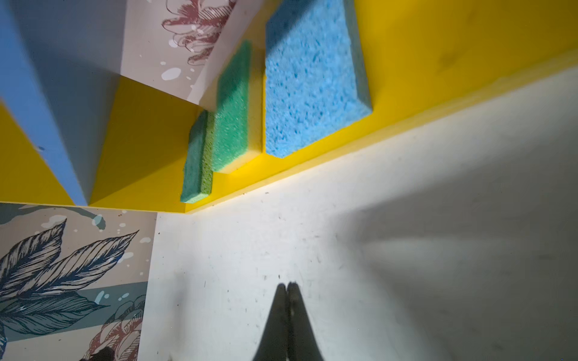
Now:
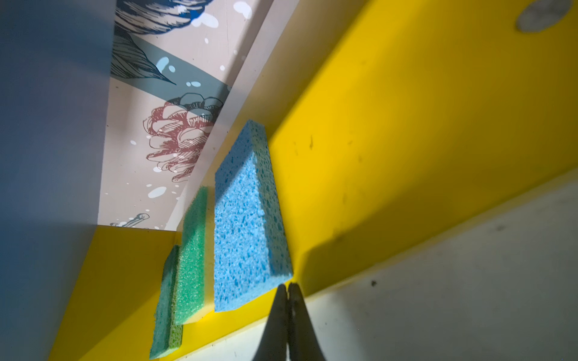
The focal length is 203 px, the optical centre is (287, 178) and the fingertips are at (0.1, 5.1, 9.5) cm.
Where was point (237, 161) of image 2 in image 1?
out of view
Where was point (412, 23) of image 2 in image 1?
out of view
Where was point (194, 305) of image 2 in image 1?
[238, 149]
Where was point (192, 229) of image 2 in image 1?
[231, 86]
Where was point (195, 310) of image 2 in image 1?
[239, 153]
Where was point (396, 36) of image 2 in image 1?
out of view
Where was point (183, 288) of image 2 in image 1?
[221, 139]
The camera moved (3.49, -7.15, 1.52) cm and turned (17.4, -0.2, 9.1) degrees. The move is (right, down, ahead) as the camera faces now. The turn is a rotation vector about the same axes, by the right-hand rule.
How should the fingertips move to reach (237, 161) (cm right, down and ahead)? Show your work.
Match in image 1: out of view, so can't triangulate
Depth by eye ≈ 15.6 cm
Right of the camera = (x - centre x) · depth / focal length = (237 - 287) · 15.6 / 203 = -3.8 cm
Down from the camera = (y - centre y) · depth / focal length = (161 - 178) · 15.6 / 203 = -1.3 cm
From the fingertips = (right, down, depth) - fingertips = (-3.8, -1.3, 15.6) - (0.1, 5.1, 9.5) = (-3.9, -6.4, 6.1) cm
Would the fingertips close on that exact spot? no
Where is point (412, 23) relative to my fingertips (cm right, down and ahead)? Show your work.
Match in image 1: out of view, so can't triangulate
Depth by eye ≈ 8.4 cm
Right of the camera ≈ 5.2 cm
Down from the camera ≈ -6.0 cm
From the fingertips = (right, down, depth) - fingertips = (5.2, -6.0, 8.4) - (0.1, 5.1, 9.5) = (5.1, -11.1, -1.1) cm
Would the fingertips close on that exact spot? no
